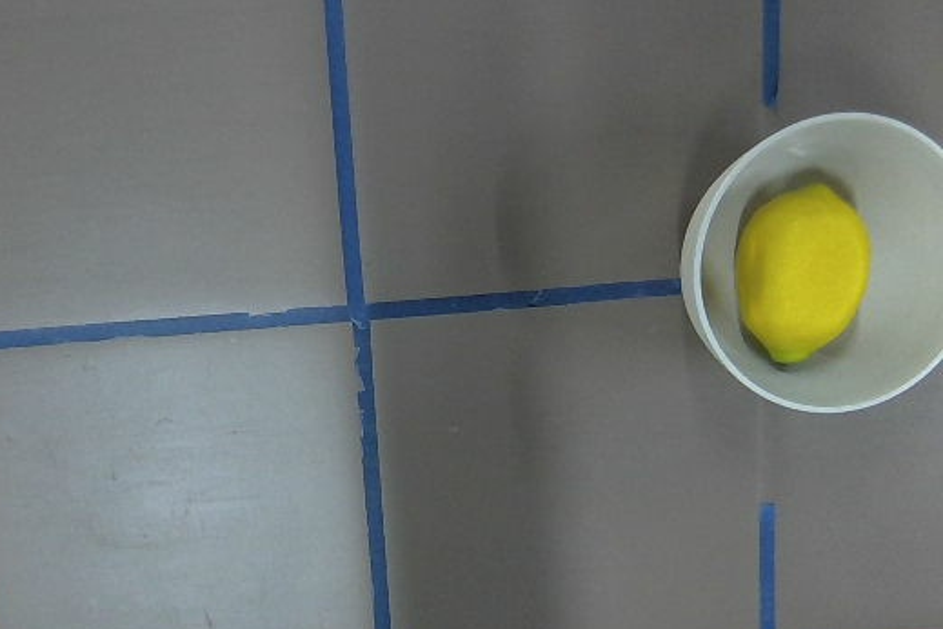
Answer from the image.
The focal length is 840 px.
### Determine the length of the lemon.
9.3 cm

### Please tell me the depth of the bowl as seen from the camera.
49.5 cm

### Work out how far the lemon is from the camera's viewpoint.
43.9 cm

